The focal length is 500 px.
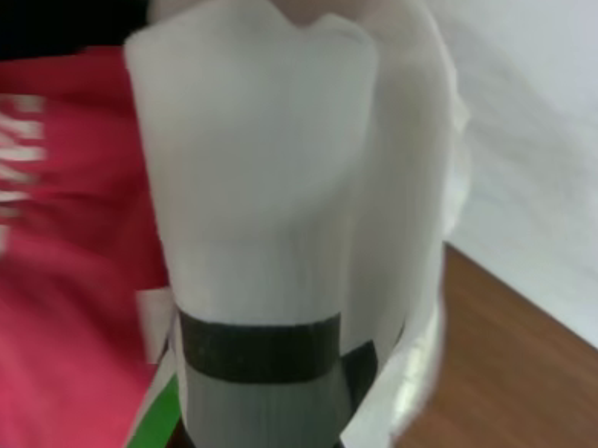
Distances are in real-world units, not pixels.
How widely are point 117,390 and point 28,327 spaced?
0.155 ft

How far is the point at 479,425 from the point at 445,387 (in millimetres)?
35

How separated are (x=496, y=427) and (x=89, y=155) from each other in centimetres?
32.7

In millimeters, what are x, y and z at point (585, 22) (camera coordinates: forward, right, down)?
(214, 118, -84)

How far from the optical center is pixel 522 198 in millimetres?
322

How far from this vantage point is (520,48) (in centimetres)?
23.9

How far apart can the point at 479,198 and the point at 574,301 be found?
4.64 inches

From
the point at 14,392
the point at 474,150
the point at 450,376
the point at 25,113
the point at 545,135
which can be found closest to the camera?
the point at 14,392

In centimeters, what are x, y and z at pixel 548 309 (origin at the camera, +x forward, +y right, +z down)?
(40.3, 19.4, 6.7)

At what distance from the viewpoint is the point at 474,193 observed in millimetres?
343

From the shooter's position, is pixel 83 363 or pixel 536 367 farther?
pixel 536 367

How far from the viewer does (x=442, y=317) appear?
0.38m

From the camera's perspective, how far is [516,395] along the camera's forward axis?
14.75 inches

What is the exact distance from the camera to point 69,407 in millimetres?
205

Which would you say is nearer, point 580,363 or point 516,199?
point 516,199

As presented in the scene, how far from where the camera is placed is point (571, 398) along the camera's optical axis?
385 mm

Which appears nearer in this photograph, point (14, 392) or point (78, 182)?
point (14, 392)

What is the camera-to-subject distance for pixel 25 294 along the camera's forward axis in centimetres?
21.0

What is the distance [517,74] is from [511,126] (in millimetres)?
36

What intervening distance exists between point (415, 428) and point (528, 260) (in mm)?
146

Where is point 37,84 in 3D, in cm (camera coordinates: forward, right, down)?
(23.6, -13.0, -6.9)

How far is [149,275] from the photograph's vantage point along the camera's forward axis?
22.0cm

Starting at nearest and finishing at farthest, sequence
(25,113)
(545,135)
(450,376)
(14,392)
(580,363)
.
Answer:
(14,392) → (25,113) → (545,135) → (450,376) → (580,363)
